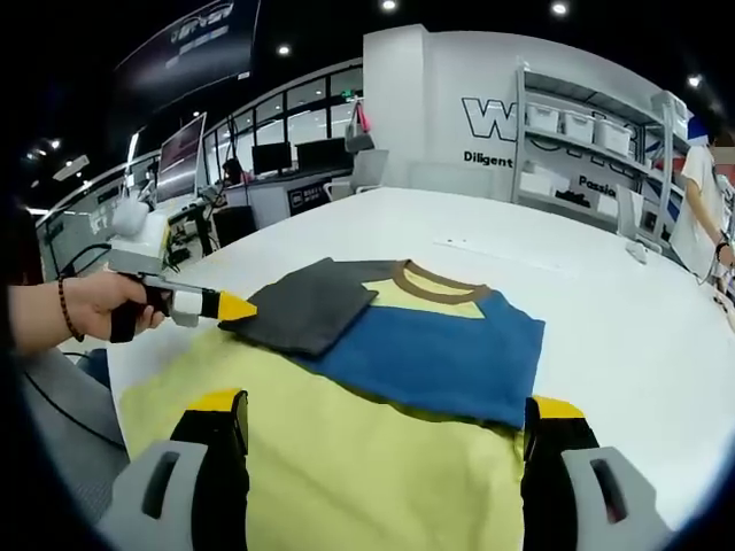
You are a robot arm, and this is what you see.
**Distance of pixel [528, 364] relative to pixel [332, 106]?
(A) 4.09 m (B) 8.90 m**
A

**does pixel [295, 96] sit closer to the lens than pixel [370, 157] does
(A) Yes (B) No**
B

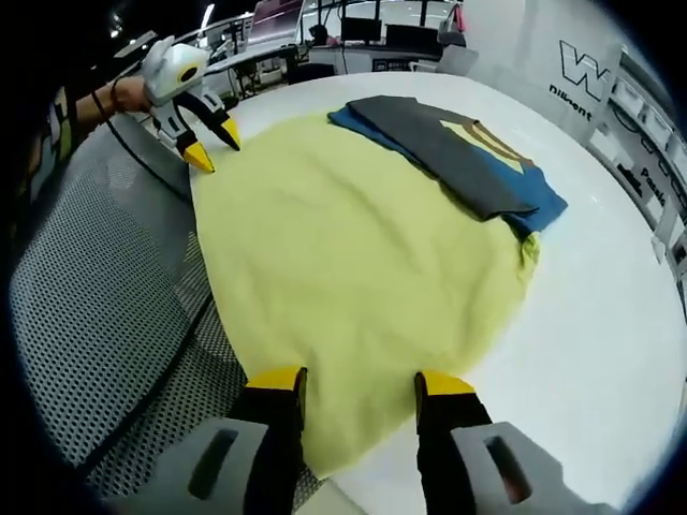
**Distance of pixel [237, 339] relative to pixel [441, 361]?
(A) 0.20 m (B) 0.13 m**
B

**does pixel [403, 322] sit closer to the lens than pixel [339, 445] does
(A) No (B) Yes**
A

